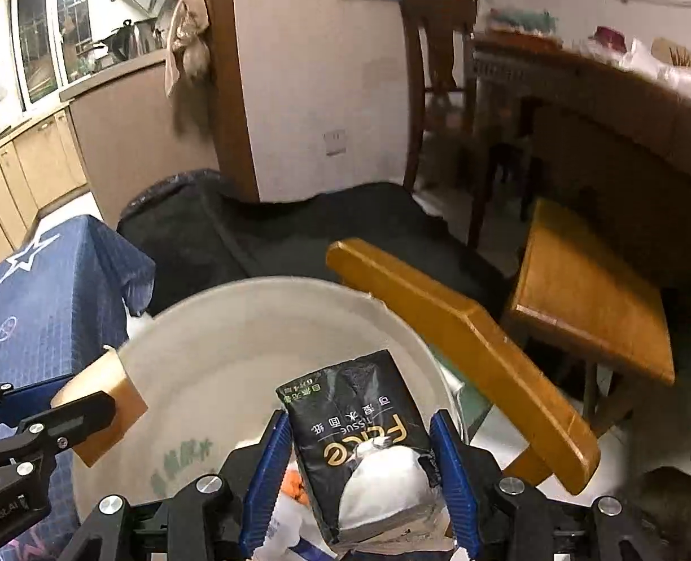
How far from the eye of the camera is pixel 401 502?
0.279 ft

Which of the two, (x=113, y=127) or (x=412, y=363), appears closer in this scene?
(x=412, y=363)

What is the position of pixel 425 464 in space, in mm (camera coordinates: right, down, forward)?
(25, 56, 94)

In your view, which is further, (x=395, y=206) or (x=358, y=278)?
(x=395, y=206)

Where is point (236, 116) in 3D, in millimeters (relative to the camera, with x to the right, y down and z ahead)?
(-352, -543, 1002)

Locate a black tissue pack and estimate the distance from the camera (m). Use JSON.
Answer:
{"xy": [351, 424], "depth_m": 0.106}

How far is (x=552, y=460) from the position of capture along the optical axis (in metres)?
0.17

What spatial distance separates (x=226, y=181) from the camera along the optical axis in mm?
1085

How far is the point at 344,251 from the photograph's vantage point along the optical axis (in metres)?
0.32

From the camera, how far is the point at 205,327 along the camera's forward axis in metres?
0.26

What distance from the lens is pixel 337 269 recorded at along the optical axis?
0.33 m

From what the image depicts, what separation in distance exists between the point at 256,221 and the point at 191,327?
2.635 feet

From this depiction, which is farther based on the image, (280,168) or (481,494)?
(280,168)

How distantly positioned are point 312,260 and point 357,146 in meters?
0.65

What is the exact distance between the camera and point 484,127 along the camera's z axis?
3.998ft

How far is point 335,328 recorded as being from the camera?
0.899 ft

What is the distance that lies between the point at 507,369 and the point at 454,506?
0.15 meters

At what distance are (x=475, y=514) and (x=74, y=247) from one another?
1.875ft
